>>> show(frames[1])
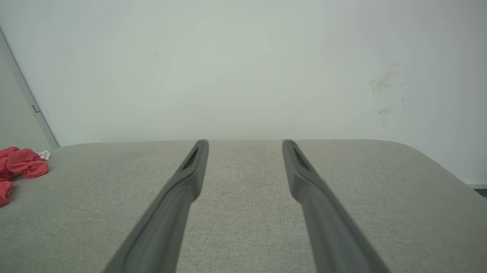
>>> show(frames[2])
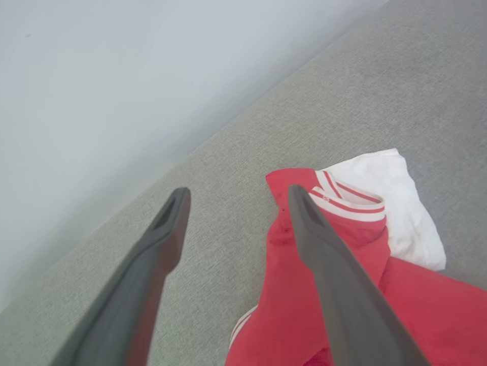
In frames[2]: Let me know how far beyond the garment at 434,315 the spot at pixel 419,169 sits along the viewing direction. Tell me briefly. 3.0 inches farther.
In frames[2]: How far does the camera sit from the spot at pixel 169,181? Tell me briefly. 13.7 inches, roughly.
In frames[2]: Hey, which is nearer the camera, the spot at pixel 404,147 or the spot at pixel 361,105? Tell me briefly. The spot at pixel 404,147 is nearer.
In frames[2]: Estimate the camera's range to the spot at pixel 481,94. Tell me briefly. Somewhere near 10.9 inches.
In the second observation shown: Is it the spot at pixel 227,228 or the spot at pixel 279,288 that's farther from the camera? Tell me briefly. Probably the spot at pixel 227,228.
